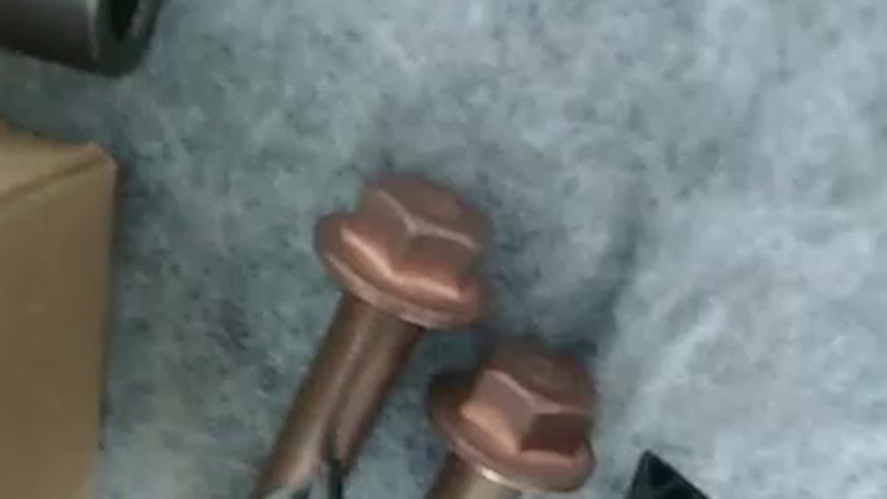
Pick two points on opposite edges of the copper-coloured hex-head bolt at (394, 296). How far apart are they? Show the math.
Physical span ~ 3.8 cm
Edge pixels: (356, 455), (423, 181)
Span in the image = sqrt((423 - 356)**2 + (455 - 181)**2) = 282 px
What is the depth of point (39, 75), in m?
0.13
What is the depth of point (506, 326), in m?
0.14
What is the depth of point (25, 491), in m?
0.13
